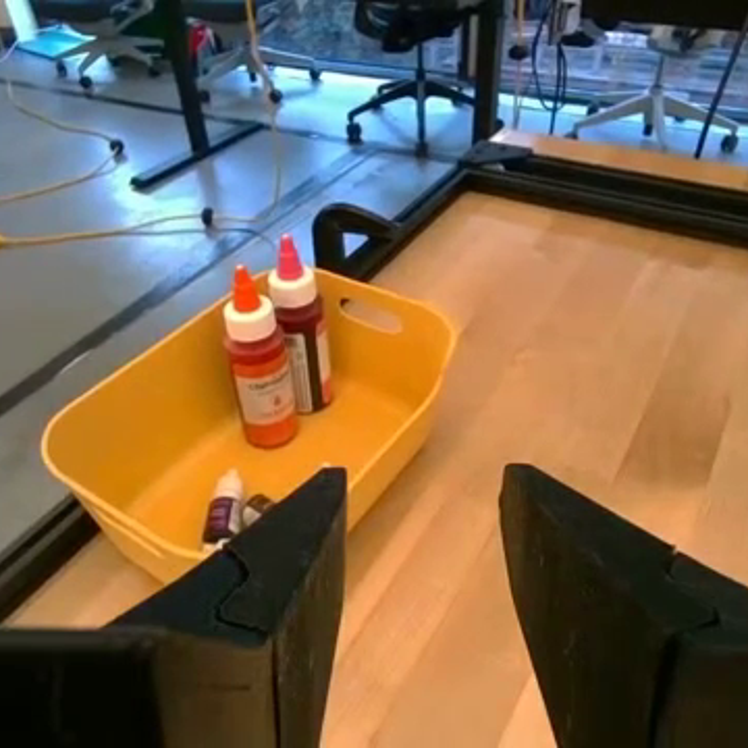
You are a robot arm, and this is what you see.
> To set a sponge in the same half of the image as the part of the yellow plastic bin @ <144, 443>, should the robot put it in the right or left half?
left
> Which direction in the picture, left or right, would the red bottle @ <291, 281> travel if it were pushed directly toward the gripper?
right
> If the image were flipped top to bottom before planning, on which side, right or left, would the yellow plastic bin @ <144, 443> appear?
left
